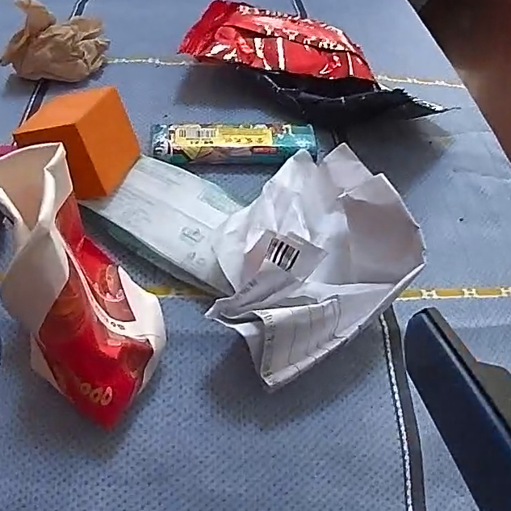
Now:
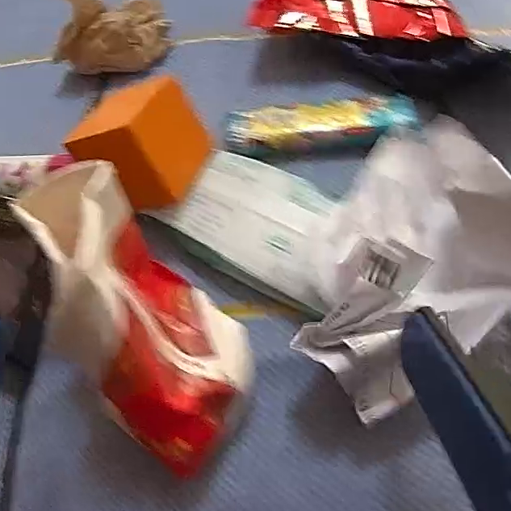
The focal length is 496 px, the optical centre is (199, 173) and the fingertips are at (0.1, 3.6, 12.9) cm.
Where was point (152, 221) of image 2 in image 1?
[85, 209]
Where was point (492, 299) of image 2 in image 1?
[375, 293]
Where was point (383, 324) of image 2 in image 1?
[285, 303]
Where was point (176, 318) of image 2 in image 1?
[104, 289]
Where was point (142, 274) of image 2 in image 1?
[79, 249]
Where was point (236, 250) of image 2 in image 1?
[155, 238]
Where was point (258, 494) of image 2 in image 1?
[170, 447]
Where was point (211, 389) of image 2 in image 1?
[133, 345]
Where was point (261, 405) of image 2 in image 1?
[169, 370]
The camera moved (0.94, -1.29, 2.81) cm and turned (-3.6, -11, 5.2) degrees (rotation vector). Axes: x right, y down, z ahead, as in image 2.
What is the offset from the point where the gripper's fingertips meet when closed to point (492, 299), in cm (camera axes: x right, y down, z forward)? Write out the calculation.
Match in image 1: (375, 293)
Lens distortion: too large to triangulate
Estimated depth ≈ 12.0 cm
Right of the camera ≈ 8.3 cm
Down from the camera ≈ 3.6 cm
From the fingertips = (right, down, depth) - fingertips = (8.3, 3.6, 12.0) - (0.1, 3.6, 12.9) = (8.2, 0.0, -0.9) cm
Would the fingertips close on that exact spot? no
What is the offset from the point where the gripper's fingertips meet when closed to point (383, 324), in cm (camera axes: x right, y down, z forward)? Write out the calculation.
Match in image 1: (285, 303)
Lens distortion: too large to triangulate
Estimated depth ≈ 12.2 cm
Right of the camera ≈ 4.9 cm
Down from the camera ≈ 4.1 cm
From the fingertips = (right, down, depth) - fingertips = (4.9, 4.1, 12.2) - (0.1, 3.6, 12.9) = (4.8, 0.5, -0.7) cm
Would the fingertips close on that exact spot? maybe
